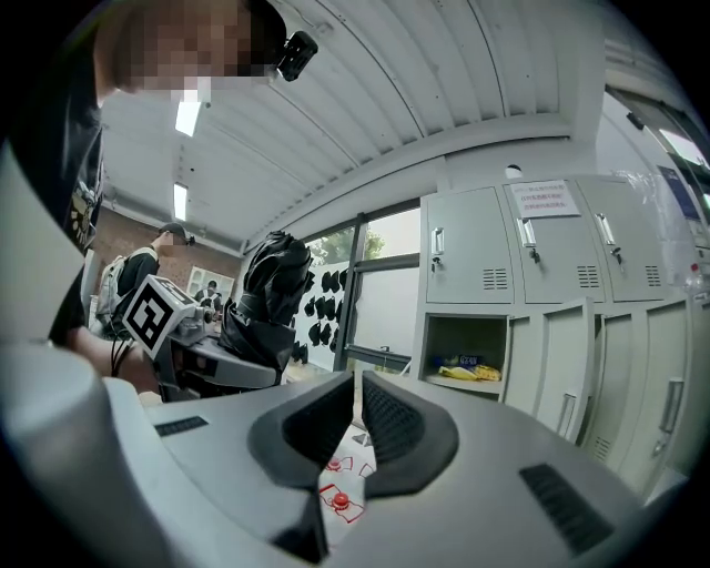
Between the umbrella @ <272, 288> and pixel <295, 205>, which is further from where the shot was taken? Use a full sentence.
Of pixel <295, 205> and the umbrella @ <272, 288>, the one with the larger depth is pixel <295, 205>.

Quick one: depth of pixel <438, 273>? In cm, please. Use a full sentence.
From the viewpoint of this photo, pixel <438, 273> is 52.1 centimetres away.

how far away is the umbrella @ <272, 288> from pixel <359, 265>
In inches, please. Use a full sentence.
The distance separating pixel <359, 265> and the umbrella @ <272, 288> is roughly 62.4 inches.

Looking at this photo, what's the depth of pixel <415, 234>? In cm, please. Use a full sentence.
Measured from the camera, pixel <415, 234> is 152.2 centimetres away.

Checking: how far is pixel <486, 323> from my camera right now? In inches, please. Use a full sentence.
Along the camera's viewing axis, pixel <486, 323> is 24.3 inches out.

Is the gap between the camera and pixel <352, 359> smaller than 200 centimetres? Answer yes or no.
yes

